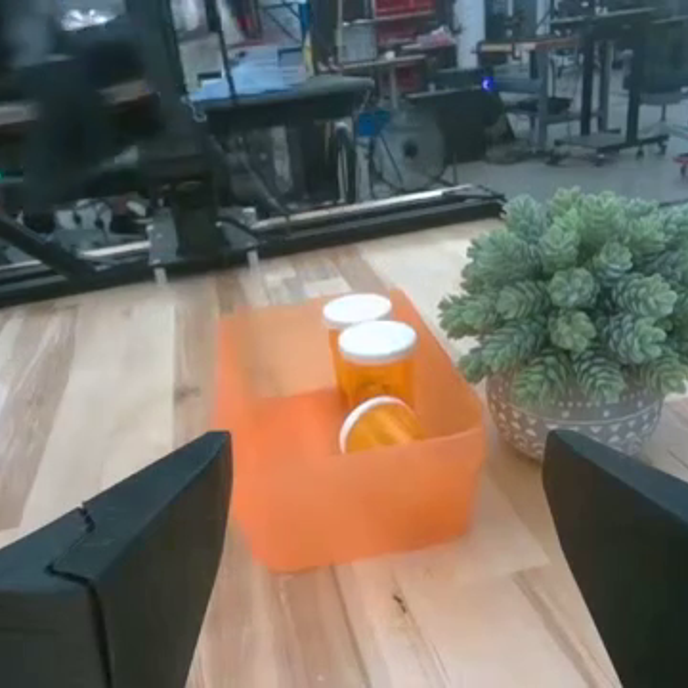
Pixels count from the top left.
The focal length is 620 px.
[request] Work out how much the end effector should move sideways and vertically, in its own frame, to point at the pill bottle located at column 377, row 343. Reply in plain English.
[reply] Aligning the claw with the pill bottle located at column 377, row 343 in gripper coordinates takes 2 centimeters to the right and 7 centimeters down.
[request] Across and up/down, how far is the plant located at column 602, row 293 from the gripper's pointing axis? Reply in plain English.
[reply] Aligning the claw with the plant located at column 602, row 293 in the gripper frame takes 12 centimeters to the right and 2 centimeters down.
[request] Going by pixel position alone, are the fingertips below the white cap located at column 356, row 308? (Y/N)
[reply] Y.
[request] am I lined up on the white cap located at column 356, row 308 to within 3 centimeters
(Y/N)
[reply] N
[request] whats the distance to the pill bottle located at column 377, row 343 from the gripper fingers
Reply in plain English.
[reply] Measured from the fingertips, the pill bottle located at column 377, row 343 is 24 centimeters away.
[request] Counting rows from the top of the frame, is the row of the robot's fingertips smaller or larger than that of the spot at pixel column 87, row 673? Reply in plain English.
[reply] The row number is smaller for the robot's fingertips.
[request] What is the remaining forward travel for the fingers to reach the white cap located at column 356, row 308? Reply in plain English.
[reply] Looking down the gripper's axis, the fingertips are behind the white cap located at column 356, row 308 by 28 centimeters.
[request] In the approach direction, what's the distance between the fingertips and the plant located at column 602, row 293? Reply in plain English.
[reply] The fingertips would draw level with the plant located at column 602, row 293 after a forward move of 19 centimeters.
